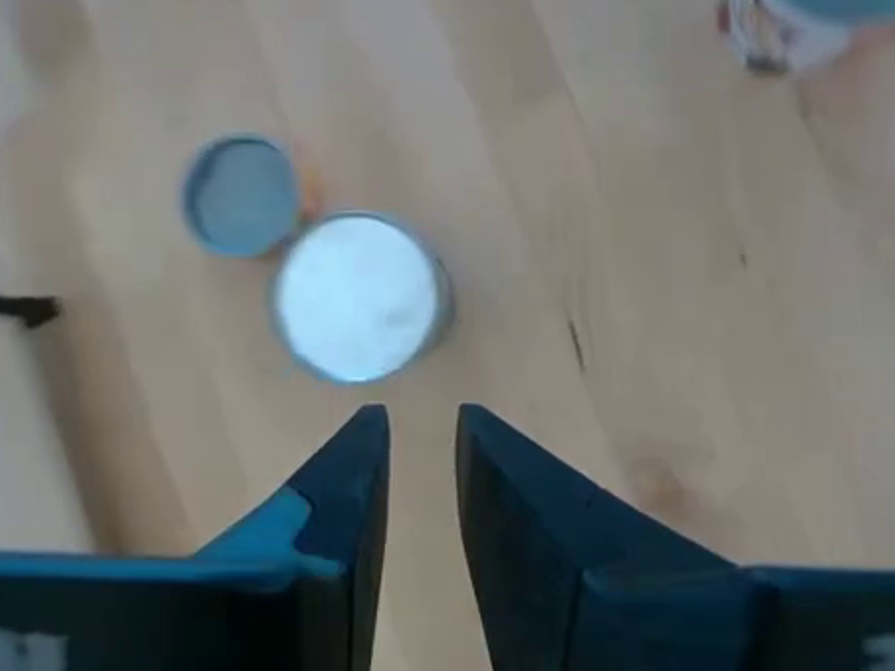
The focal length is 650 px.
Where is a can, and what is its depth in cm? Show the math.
Pixel: (360, 300)
Edges: (285, 345), (429, 249)
Size in pixels = sqrt((429 - 285)^2 + (345 - 249)^2) = 173 px
True size ≈ 6.8 cm
Distance from the camera = focal length * true size / size in pixels = 650 * 6.8 / 173 = 25.5 cm
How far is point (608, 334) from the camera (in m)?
0.326
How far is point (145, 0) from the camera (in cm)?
37.4
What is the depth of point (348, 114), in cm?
35.2
